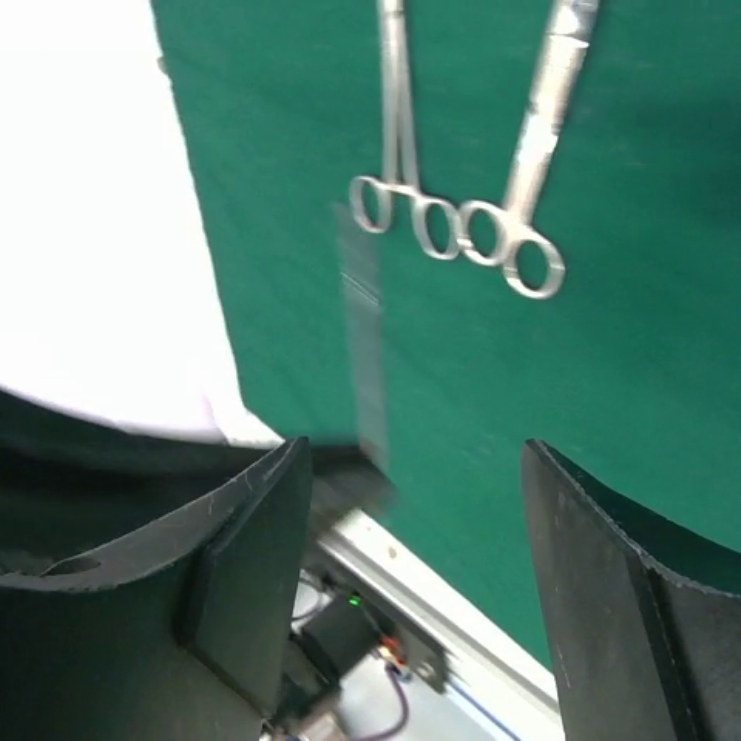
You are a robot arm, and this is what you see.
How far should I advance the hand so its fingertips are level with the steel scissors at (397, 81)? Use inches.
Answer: about 6.8 inches
